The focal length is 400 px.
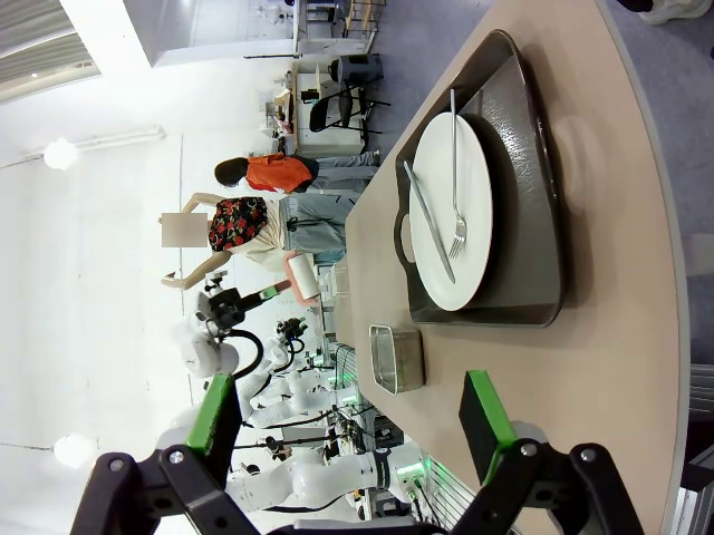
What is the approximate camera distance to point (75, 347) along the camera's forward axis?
367.3cm

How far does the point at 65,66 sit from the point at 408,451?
191.43 inches

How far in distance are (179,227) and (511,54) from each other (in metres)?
1.950

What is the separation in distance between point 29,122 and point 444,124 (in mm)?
5174

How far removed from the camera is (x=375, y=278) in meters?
1.030

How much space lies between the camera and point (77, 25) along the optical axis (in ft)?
8.303

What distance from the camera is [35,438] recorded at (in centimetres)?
331.2

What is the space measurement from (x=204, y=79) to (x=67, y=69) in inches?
65.79

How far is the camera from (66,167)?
12.733ft

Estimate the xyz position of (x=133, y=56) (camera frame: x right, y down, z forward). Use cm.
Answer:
(-221.3, -213.9, 314.2)

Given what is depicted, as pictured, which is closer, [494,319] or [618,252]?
[618,252]

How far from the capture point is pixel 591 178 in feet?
0.930

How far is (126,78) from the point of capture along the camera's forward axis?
11.265 ft

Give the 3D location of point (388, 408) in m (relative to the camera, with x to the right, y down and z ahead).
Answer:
(0.075, 0.331, 0.956)

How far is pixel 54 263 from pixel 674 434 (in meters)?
5.108

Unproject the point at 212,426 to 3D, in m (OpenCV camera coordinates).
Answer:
(-0.043, 0.046, 0.110)

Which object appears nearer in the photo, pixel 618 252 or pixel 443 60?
pixel 618 252

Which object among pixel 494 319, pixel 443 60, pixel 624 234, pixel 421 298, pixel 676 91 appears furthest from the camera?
pixel 443 60

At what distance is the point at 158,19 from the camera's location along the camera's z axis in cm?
332.2

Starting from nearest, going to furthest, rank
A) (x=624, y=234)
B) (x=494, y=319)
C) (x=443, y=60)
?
(x=624, y=234) < (x=494, y=319) < (x=443, y=60)

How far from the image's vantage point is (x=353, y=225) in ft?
4.210

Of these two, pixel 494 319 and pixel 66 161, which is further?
pixel 66 161

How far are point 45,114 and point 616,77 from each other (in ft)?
17.149
